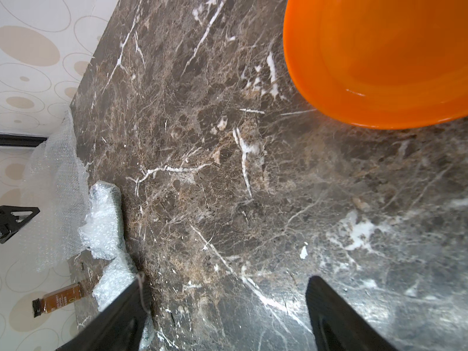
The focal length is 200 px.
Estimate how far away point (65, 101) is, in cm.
62.7
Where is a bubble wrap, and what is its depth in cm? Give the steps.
Position in the image: (101, 232)
Endpoints: (97, 181), (103, 258)
Size in the image = √((103 - 97)² + (258 - 181)²) = 77 px
True size ≈ 15.4 cm
Depth = focal length × true size / size in the image = 200 × 15.4 / 77 = 40.0 cm
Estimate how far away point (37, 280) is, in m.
0.673
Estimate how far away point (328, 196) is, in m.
0.159
